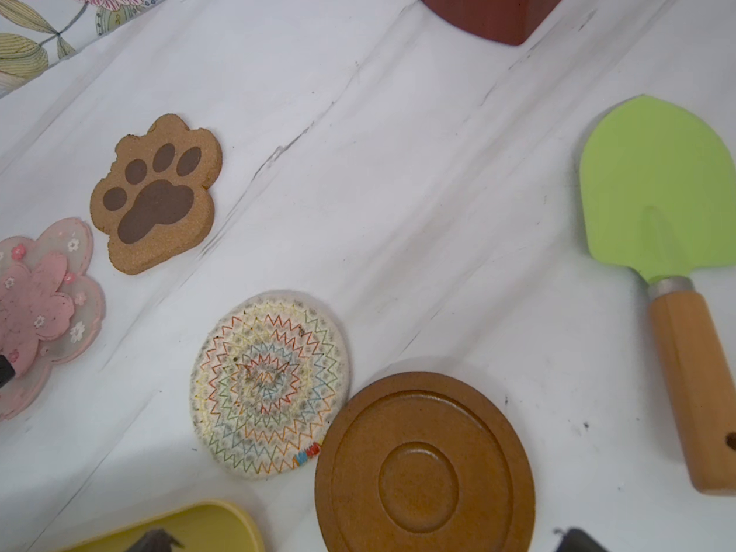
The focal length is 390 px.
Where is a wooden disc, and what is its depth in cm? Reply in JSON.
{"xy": [423, 470], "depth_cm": 20.3}
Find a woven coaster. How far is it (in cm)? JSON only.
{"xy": [271, 370], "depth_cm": 23.8}
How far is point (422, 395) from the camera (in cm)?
20.8
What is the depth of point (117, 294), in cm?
29.5
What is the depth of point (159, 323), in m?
0.277
